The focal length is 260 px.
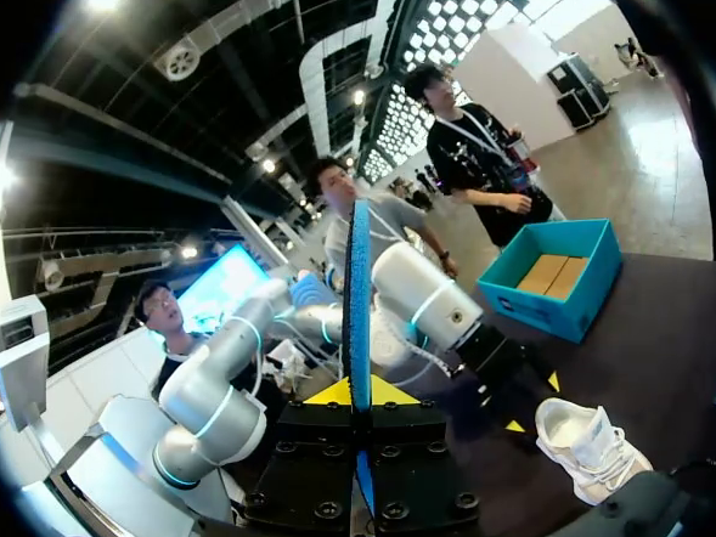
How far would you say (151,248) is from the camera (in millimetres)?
5366

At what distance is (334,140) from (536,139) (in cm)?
572.4

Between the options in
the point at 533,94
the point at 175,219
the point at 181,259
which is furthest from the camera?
the point at 181,259

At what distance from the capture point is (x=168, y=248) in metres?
5.83

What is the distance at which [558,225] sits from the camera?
0.59 m

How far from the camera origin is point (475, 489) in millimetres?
323

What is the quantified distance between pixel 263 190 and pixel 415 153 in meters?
4.78

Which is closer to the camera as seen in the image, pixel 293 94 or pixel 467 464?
pixel 467 464

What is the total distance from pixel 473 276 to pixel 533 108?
13.700ft

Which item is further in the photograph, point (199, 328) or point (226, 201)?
point (226, 201)

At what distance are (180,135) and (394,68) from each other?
5.80 metres

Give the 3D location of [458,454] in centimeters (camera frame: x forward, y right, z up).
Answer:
(43.4, 22.8, -42.1)

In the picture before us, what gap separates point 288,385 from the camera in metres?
3.89

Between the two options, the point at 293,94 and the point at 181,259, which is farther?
the point at 181,259

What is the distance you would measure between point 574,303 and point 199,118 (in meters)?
6.04

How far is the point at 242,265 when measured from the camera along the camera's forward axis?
5.974ft

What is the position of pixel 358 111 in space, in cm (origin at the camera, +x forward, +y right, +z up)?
(686.9, -2.5, 489.2)

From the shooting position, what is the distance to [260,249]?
6.66 m

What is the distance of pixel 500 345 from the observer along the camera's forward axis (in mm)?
323

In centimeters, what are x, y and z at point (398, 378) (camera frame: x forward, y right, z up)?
(89.2, 15.0, -41.3)

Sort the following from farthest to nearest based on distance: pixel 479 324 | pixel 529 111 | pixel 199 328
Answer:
1. pixel 529 111
2. pixel 199 328
3. pixel 479 324

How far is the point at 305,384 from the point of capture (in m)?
3.86

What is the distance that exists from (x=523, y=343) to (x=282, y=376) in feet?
13.42
